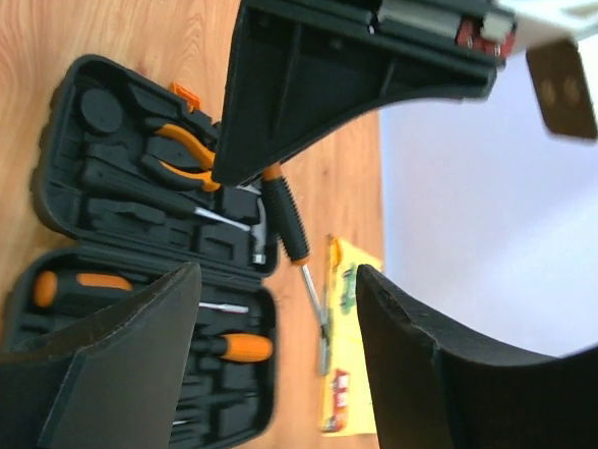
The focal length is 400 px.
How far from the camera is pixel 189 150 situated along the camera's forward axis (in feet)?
1.237

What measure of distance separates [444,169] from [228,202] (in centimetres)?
57.1

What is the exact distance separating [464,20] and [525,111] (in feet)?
2.465

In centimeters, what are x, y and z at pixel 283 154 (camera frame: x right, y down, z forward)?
(-0.7, -3.1, 17.7)

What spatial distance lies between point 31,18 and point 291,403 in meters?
0.455

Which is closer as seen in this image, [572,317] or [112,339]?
[112,339]

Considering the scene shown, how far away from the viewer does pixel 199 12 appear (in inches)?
17.79

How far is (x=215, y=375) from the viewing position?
362 mm

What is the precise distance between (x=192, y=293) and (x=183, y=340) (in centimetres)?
1.8

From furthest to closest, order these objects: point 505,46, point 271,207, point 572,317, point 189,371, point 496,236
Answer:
point 496,236, point 572,317, point 189,371, point 271,207, point 505,46

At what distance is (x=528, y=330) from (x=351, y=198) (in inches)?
14.47

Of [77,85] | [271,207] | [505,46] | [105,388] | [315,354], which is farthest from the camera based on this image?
[315,354]

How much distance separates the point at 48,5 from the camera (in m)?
0.301

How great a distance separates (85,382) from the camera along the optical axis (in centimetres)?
6.8

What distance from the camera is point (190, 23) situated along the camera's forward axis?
437mm

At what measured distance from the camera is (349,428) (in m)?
0.573

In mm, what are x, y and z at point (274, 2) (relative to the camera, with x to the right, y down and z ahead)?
(-9, -82, 144)

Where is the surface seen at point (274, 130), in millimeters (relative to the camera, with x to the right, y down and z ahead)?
(-11, -41, 172)

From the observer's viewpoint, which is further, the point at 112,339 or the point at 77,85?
the point at 77,85

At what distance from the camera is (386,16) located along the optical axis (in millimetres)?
142

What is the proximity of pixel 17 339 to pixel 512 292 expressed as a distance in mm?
702

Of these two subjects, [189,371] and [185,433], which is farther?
[189,371]

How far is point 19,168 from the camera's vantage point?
0.869ft
